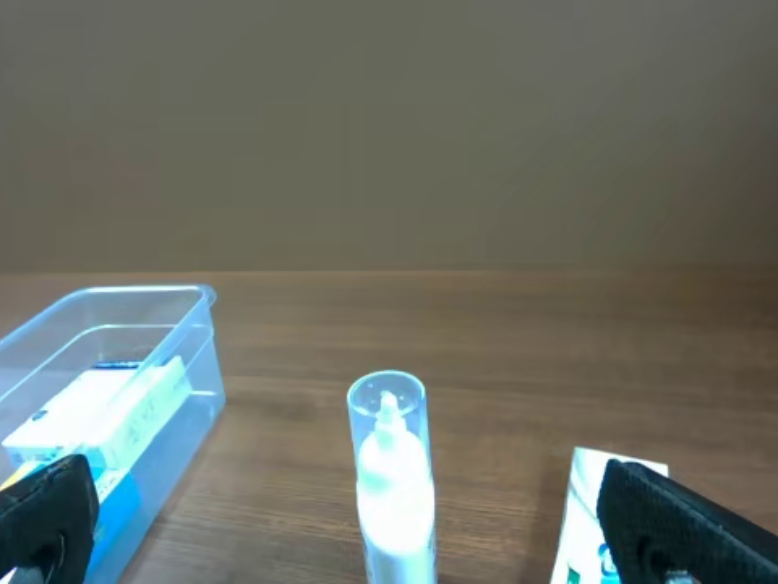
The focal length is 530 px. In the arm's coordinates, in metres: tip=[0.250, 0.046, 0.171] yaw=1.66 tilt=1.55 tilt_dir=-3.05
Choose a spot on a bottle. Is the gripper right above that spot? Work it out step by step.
Bottle: pixel (386, 395)
Going straight down, the gripper lands: below the image
Error right in the image ≈ 0.005 m
Error up in the image ≈ 0.089 m
Image right, in the arm's axes = (cos(yaw), sin(yaw)) = (cos(1.66), sin(1.66)) = (-0.089, 0.996)
Image up, in the arm's axes = (-sin(yaw), cos(yaw)) = (-0.996, -0.089)
Move = error right × image right + error up × image up = 0.005 × (-0.089, 0.996) + 0.089 × (-0.996, -0.089) = (-0.089, -0.003) m
Goal = tip + move = (0.250, 0.046) + (-0.089, -0.003) = (0.161, 0.043) m
Length of the move = √((-0.089)² + (-0.003)²) = 0.089 m
Lined up (within 0.02 m)? 0.089 ≥ 0.02, so no
